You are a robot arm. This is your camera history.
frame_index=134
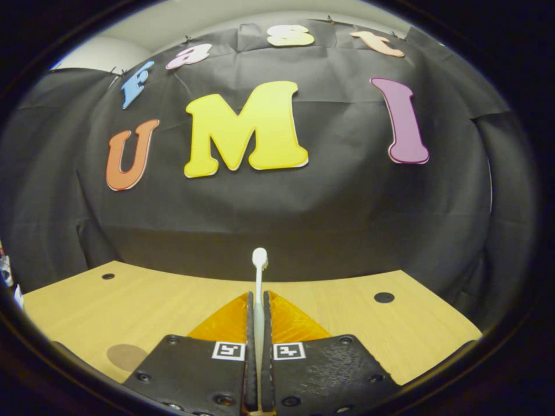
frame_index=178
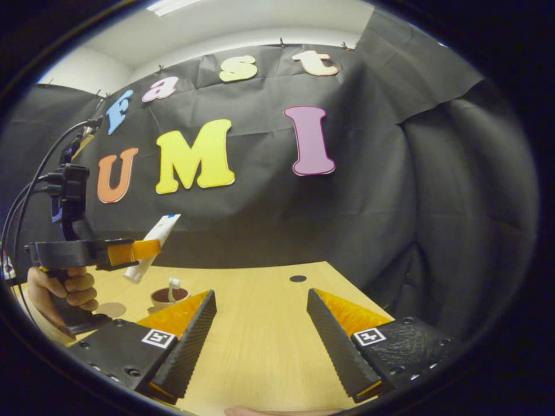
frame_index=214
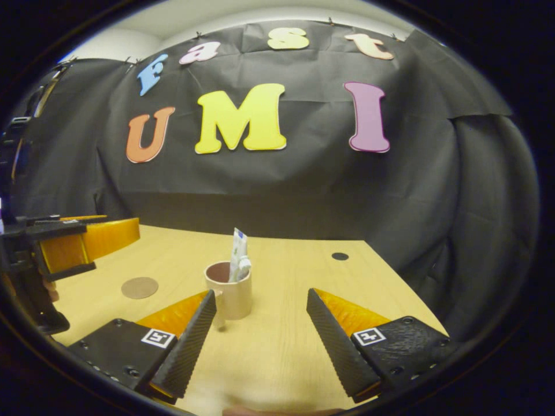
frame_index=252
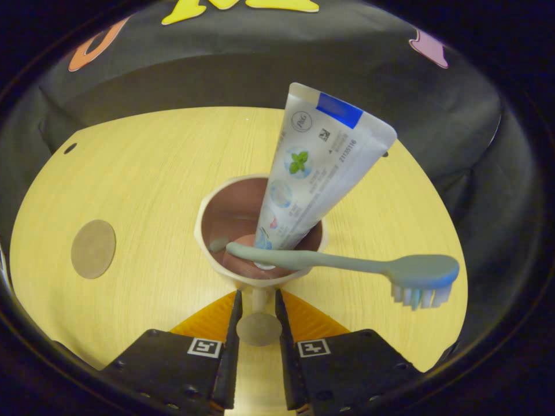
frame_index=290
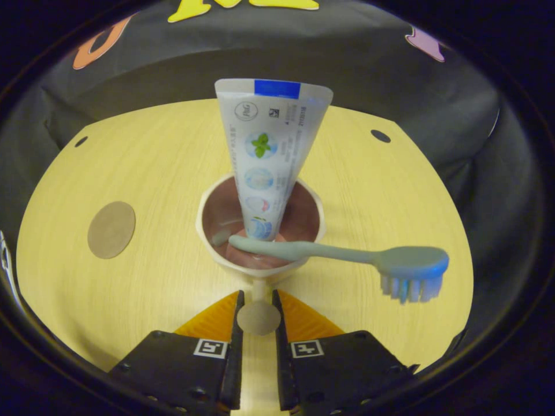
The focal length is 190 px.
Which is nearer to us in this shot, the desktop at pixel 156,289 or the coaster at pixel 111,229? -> It's the desktop.
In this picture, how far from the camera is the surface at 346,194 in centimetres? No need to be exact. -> The depth is 26 cm.
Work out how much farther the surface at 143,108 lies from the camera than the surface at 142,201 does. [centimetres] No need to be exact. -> The gap is 16 cm.
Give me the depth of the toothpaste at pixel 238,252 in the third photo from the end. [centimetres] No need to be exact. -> It's 27 cm away.
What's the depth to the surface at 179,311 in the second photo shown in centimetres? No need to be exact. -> The depth is 9 cm.
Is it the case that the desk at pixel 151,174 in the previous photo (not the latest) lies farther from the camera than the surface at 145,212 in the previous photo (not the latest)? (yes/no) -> Yes.
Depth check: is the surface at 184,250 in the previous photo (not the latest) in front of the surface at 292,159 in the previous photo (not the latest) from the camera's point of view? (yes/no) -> No.
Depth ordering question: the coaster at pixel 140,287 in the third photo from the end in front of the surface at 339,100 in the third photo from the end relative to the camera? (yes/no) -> Yes.
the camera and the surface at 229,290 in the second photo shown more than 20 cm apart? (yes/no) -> Yes.
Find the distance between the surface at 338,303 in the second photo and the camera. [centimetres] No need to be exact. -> I'd say 11 cm.
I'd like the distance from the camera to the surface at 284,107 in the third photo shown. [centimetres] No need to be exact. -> Around 58 cm.
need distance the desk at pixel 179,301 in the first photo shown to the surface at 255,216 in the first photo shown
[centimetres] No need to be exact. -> About 33 cm.
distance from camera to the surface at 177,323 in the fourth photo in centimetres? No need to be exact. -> It's 14 cm away.
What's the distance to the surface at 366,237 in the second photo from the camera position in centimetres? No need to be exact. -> It's about 65 cm away.
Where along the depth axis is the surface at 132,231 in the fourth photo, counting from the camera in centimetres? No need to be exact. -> Roughly 18 cm from the viewpoint.
